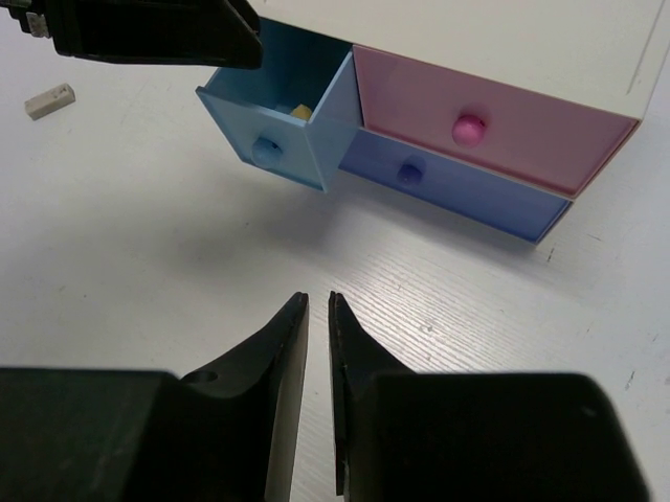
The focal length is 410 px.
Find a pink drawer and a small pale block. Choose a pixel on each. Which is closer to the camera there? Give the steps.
Pink drawer: at (545, 141), depth ≈ 22.6 cm
Small pale block: at (59, 96), depth ≈ 47.1 cm
Comparison: 22.6 < 47.1
Answer: pink drawer
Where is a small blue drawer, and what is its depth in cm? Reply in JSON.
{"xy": [308, 70], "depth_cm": 30.0}
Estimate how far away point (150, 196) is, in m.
0.41
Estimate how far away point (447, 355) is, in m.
0.32
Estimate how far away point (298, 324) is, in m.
0.12
